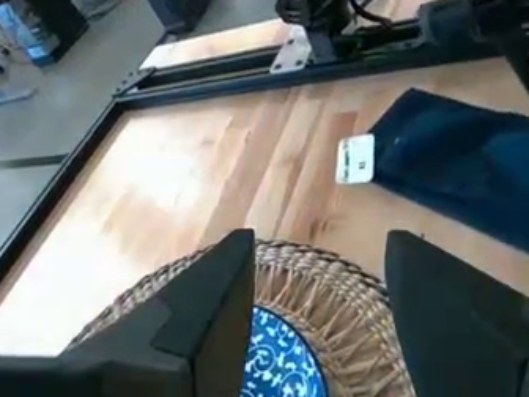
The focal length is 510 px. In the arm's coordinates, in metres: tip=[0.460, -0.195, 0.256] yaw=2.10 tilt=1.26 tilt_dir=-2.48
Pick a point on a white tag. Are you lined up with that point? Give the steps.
White tag: pixel (355, 163)
Where the gripper would land if it went straight down: below the picture
Offset right in the picture ≈ -0.024 m
Offset up in the picture ≈ 0.322 m
Picture right, in the arm's axes = (cos(yaw), sin(yaw)) = (cos(2.10), sin(2.10)) = (-0.505, 0.863)
Picture up, in the arm's axes = (-sin(yaw), cos(yaw)) = (-0.863, -0.505)
Move = offset right × picture right + offset up × picture up = -0.024 × (-0.505, 0.863) + 0.322 × (-0.863, -0.505) = (-0.266, -0.183) m
Target = tip + move = (0.460, -0.195) + (-0.266, -0.183) = (0.194, -0.378) m
Distance to move = √((-0.266)² + (-0.183)²) = 0.323 m
Lined up (within 0.02 m)? 0.323 ≥ 0.02, so no
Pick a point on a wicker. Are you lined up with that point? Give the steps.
Wicker: pixel (317, 289)
Where the gripper would land if it went straight down: below the picture
Offset right in the picture ≈ -0.075 m
Offset up in the picture ≈ 0.189 m
Picture right, in the arm's axes = (cos(yaw), sin(yaw)) = (cos(2.10), sin(2.10)) = (-0.505, 0.863)
Picture up, in the arm's axes = (-sin(yaw), cos(yaw)) = (-0.863, -0.505)
Move = offset right × picture right + offset up × picture up = -0.075 × (-0.505, 0.863) + 0.189 × (-0.863, -0.505) = (-0.125, -0.160) m
Target = tip + move = (0.460, -0.195) + (-0.125, -0.160) = (0.335, -0.355) m
Distance to move = √((-0.125)² + (-0.160)²) = 0.203 m
Lined up (within 0.02 m)? 0.203 ≥ 0.02, so no
